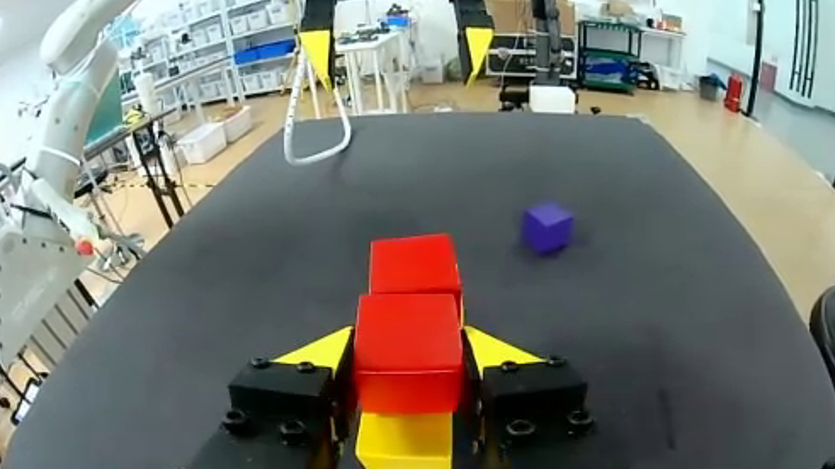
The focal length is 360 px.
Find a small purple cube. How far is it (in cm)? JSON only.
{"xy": [548, 223], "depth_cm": 28.4}
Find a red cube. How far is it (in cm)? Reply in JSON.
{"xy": [407, 345], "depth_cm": 9.2}
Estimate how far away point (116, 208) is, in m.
2.158
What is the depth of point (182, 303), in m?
0.268
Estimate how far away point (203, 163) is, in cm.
258.6
